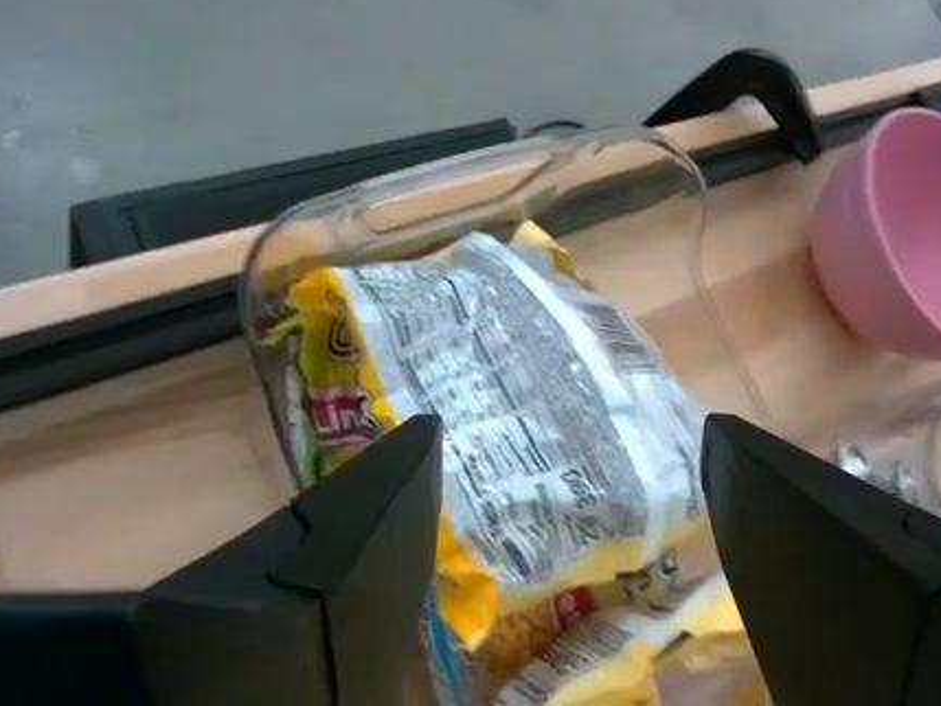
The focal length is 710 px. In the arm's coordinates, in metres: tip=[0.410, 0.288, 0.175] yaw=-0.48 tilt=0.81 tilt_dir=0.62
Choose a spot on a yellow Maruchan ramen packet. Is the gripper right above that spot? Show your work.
Yellow Maruchan ramen packet: pixel (470, 334)
Going straight down, the gripper lands at: (330, 525)
Offset right in the image ≈ 0.016 m
Offset up in the image ≈ 0.047 m
Image right, in the arm's axes = (cos(yaw), sin(yaw)) = (cos(-0.48), sin(-0.48)) = (0.887, -0.462)
Image up, in the arm's axes = (-sin(yaw), cos(yaw)) = (0.462, 0.887)
Move = offset right × image right + offset up × image up = 0.016 × (0.887, -0.462) + 0.047 × (0.462, 0.887) = (0.036, 0.034) m
Target = tip + move = (0.410, 0.288) + (0.036, 0.034) = (0.446, 0.322) m
Length of the move = √(0.036² + 0.034²) = 0.050 m
Lined up (within 0.02 m)? 0.050 ≥ 0.02, so no
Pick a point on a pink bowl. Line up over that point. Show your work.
Pink bowl: pixel (928, 255)
Going straight down, the gripper lands at: (330, 525)
Offset right in the image ≈ 0.355 m
Offset up in the image ≈ 0.171 m
Image right, in the arm's axes = (cos(yaw), sin(yaw)) = (cos(-0.48), sin(-0.48)) = (0.887, -0.462)
Image up, in the arm's axes = (-sin(yaw), cos(yaw)) = (0.462, 0.887)
Move = offset right × image right + offset up × image up = 0.355 × (0.887, -0.462) + 0.171 × (0.462, 0.887) = (0.394, -0.012) m
Target = tip + move = (0.410, 0.288) + (0.394, -0.012) = (0.804, 0.276) m
Length of the move = √(0.394² + (-0.012)²) = 0.394 m
Lined up to begin with (within 0.02 m)? 0.394 ≥ 0.02, so no
